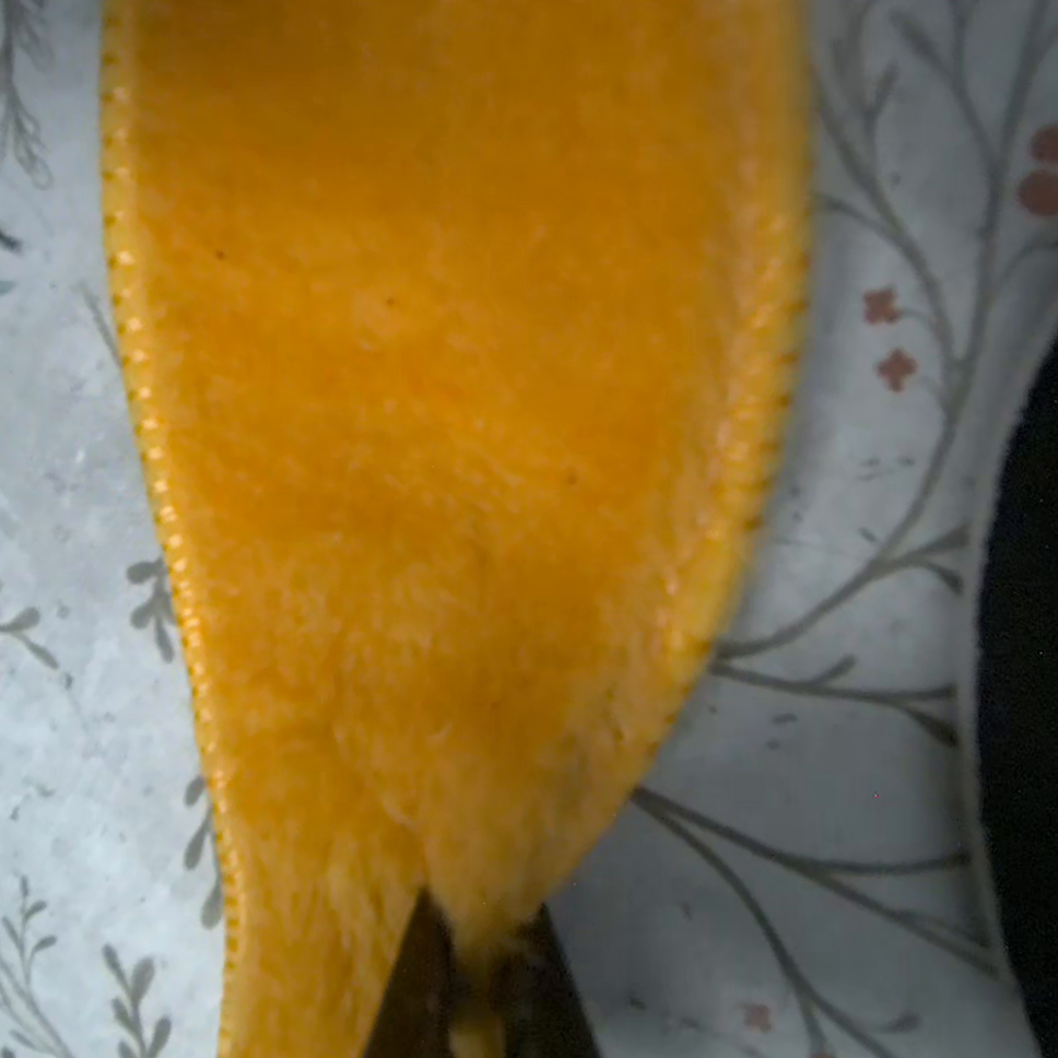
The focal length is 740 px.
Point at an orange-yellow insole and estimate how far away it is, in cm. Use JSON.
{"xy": [459, 87], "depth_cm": 8.2}
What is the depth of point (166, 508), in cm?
9.4
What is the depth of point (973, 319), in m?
0.08
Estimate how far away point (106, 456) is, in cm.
9.7
